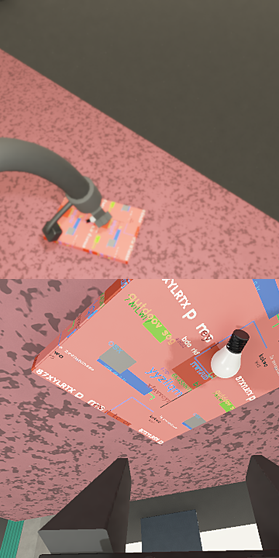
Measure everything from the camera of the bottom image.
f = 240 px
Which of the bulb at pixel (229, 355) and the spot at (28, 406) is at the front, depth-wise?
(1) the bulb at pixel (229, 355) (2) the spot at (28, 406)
1
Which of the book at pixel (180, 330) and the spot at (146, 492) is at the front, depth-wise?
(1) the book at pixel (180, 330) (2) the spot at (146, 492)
1
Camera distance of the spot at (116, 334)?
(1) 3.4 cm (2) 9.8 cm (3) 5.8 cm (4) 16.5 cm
4
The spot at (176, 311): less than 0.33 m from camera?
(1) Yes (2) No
1
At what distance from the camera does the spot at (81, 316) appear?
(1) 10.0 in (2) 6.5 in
2
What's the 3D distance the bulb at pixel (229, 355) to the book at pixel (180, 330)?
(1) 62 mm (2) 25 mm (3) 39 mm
3
